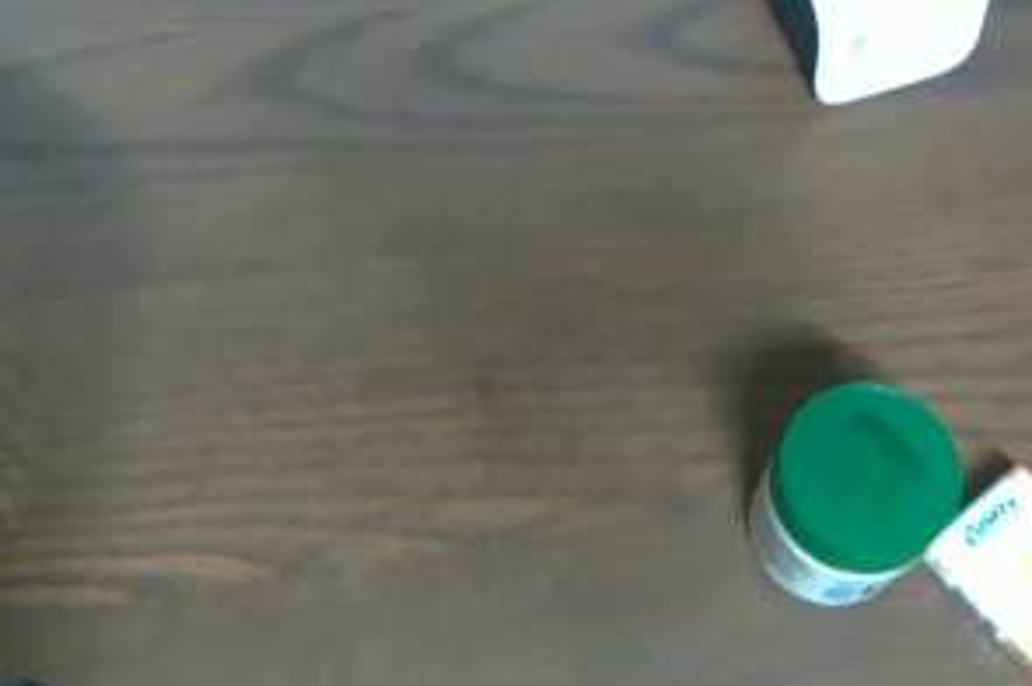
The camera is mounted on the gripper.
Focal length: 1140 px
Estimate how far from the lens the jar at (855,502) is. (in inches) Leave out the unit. 16.0
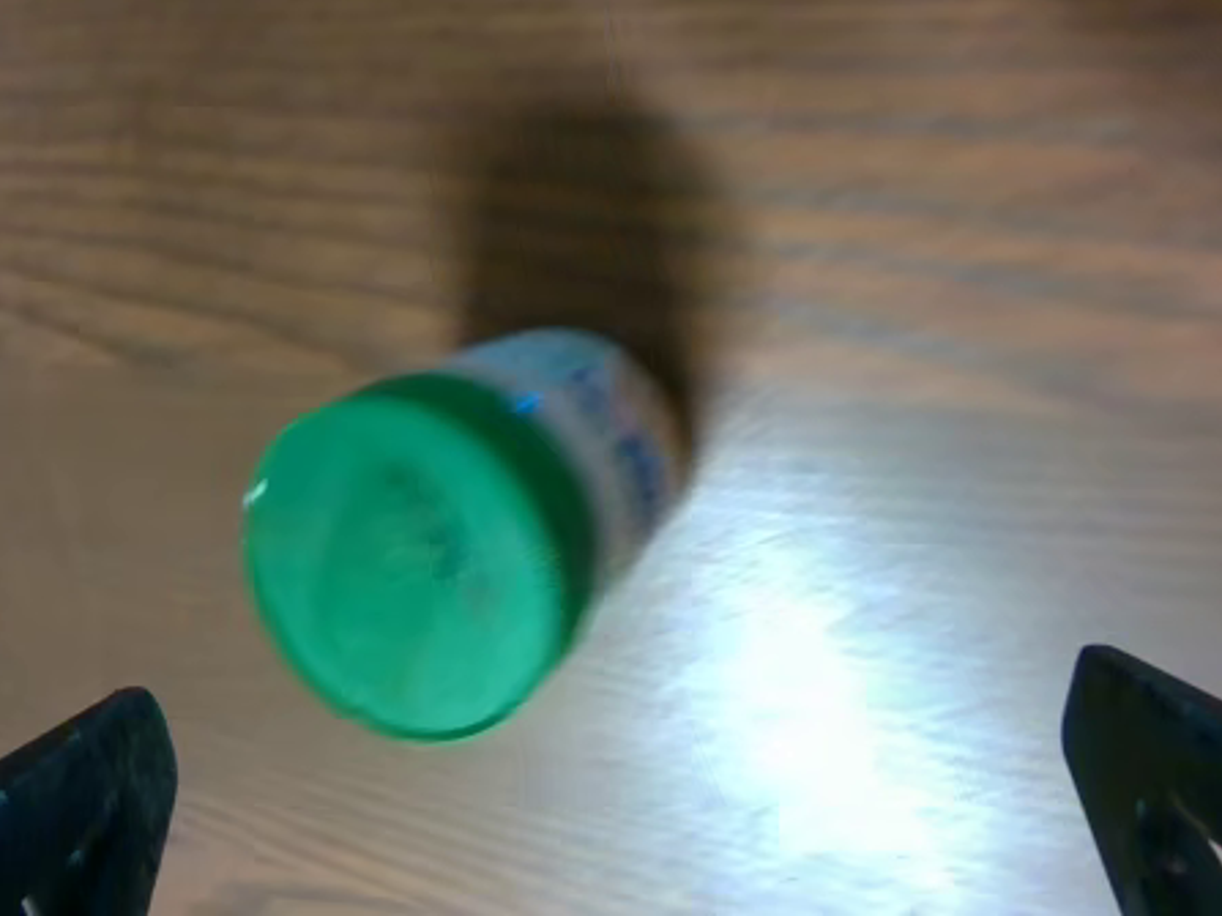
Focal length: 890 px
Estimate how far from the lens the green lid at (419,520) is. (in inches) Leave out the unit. 6.1
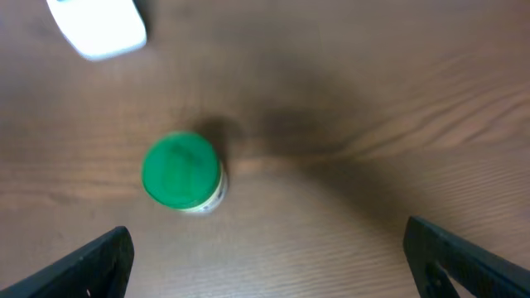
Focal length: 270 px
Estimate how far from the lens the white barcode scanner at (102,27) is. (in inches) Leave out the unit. 12.8
